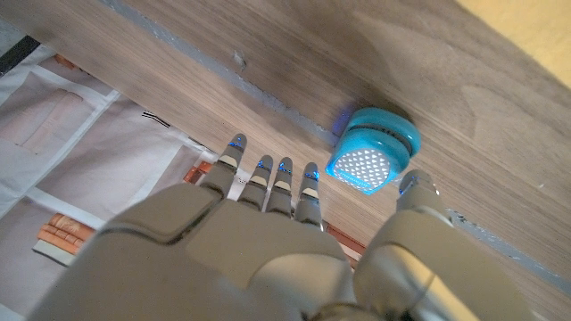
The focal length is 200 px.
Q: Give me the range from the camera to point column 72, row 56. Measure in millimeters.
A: About 389 millimeters from the camera.
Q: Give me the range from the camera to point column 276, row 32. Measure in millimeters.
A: About 137 millimeters from the camera.
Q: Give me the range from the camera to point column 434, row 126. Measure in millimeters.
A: About 137 millimeters from the camera.
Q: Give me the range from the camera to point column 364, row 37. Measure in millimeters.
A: About 113 millimeters from the camera.
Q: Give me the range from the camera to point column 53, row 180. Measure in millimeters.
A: About 372 millimeters from the camera.
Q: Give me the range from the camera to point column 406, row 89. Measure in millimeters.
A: About 125 millimeters from the camera.
